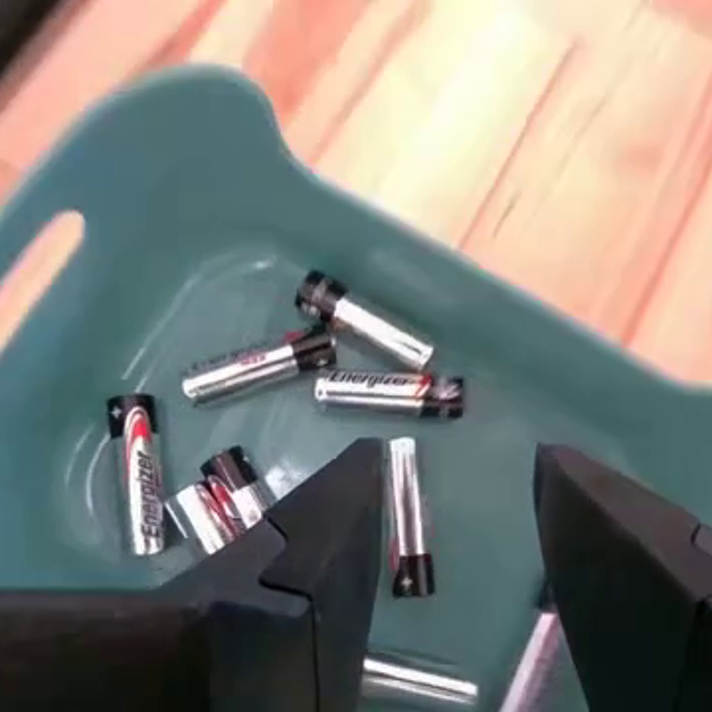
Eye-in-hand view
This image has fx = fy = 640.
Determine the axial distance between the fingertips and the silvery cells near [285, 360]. 93 mm in the pointing direction.
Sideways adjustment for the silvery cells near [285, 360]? I'd say 48 mm to the left.
